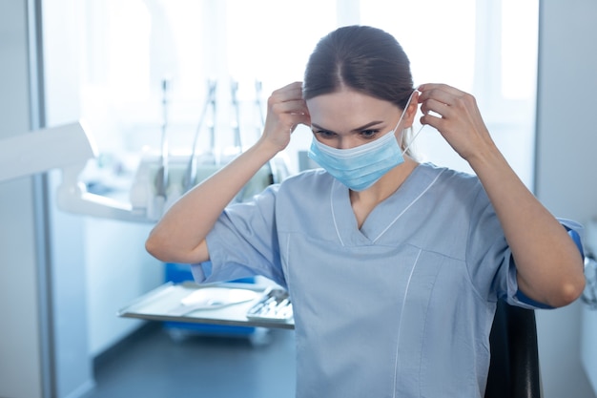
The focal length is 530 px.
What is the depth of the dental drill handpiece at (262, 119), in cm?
154.9
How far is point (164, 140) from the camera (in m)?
1.482
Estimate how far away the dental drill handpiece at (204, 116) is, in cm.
146.4
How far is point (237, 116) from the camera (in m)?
1.578
